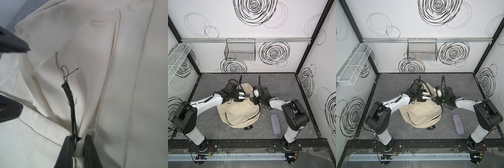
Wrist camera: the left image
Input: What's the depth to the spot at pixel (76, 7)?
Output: 18.2 cm
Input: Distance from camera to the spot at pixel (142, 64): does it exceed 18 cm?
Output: no
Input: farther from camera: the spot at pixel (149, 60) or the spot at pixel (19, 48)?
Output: the spot at pixel (149, 60)
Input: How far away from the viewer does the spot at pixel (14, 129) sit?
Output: 13.0 cm
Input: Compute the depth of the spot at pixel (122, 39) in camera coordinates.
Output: 12.4 cm
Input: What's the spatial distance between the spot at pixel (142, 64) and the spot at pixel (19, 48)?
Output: 11.7 cm
